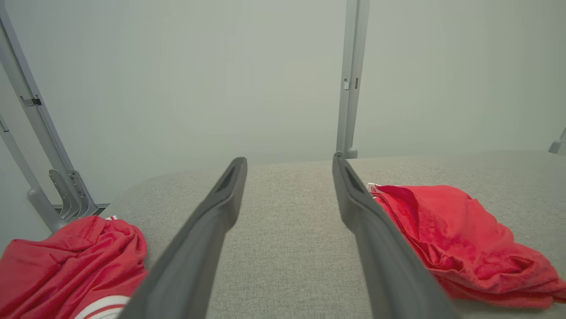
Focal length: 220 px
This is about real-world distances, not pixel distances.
Estimate the distance that separates point column 157, row 115 and point column 346, row 30.
=> 25.6 in
What's the straight distance from point column 358, row 199 over to point column 55, row 292?
=> 10.8 in
Say the depth of point column 220, row 297.
=> 8.8 in
I need to know: is point column 157, row 115 over 20 in from the camera? (Y/N)
=> Y
